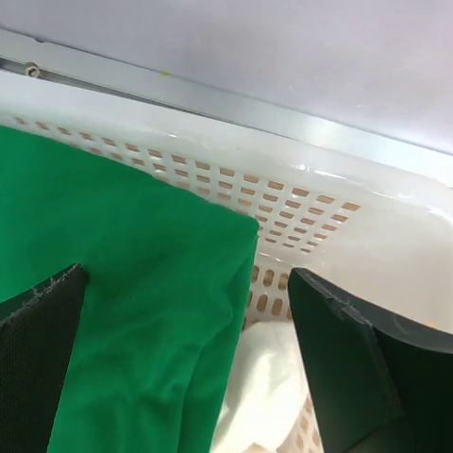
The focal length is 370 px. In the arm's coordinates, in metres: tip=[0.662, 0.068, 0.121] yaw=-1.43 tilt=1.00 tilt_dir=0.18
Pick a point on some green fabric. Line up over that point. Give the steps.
Green fabric: pixel (1, 207)
Spot straight below the gripper: (192, 273)
Gap right in the image ≈ -0.087 m
Gap up in the image ≈ 0.030 m
Image right, in the arm's axes = (cos(yaw), sin(yaw)) = (cos(-1.43), sin(-1.43)) = (0.140, -0.990)
Image up, in the arm's axes = (-sin(yaw), cos(yaw)) = (0.990, 0.140)
Move = gap right · image right + gap up · image up = -0.087 · (0.140, -0.990) + 0.030 · (0.990, 0.140) = (0.018, 0.090) m
Goal = tip + move = (0.662, 0.068) + (0.018, 0.090) = (0.680, 0.158) m
Distance to move = √(0.018² + 0.090²) = 0.092 m
Lined up already (within 0.02 m)? 0.092 ≥ 0.02, so no
